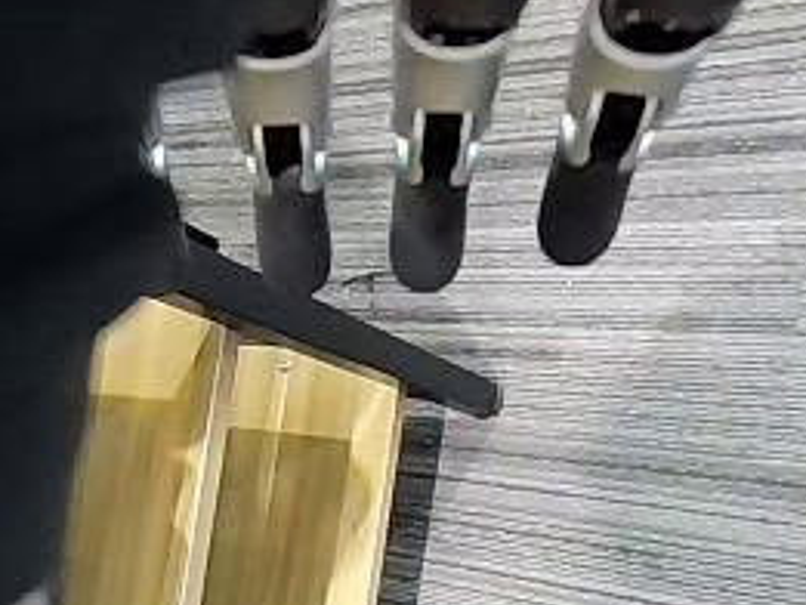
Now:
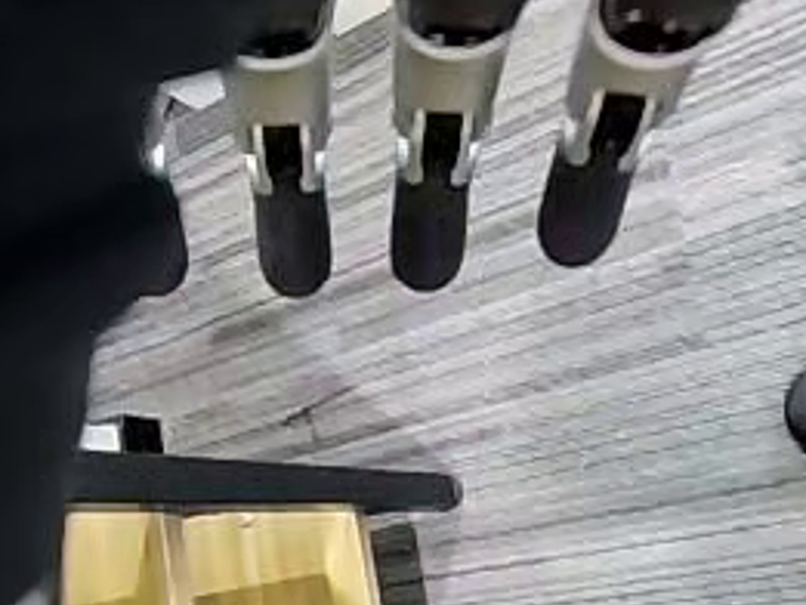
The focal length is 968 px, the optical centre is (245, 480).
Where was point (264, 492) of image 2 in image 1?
[320, 338]
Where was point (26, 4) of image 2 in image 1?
on the gripper
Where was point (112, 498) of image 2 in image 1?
[182, 291]
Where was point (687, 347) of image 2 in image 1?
[776, 328]
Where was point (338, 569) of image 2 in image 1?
[363, 441]
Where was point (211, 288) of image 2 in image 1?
hidden
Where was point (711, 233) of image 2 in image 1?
out of view
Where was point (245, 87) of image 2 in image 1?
on the gripper
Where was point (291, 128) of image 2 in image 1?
on the gripper
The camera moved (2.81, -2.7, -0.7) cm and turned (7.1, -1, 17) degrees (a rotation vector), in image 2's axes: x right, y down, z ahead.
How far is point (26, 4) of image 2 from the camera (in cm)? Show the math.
Same point in image 1: it moves with the camera, so can't triangulate
Depth: about 4.7 cm
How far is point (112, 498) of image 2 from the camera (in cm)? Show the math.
Same point in image 1: (182, 291)
Lens distortion: small
Corrected for the turn = (182, 291) rotated by (-7.1, 1, -17) degrees = (165, 435)
Disparity in y = 435 - 498 = -63 px
Pixels from centre = 435 - 480 = -45 px
Depth = (focal length * move down - pixels from centre * move ahead) / disparity = (968 * (-2.7) - (-45) * (-0.7)) / (-63) = (-2613.6 - 31.5) / (-63) = -2645.1 / (-63) = 42.0 cm
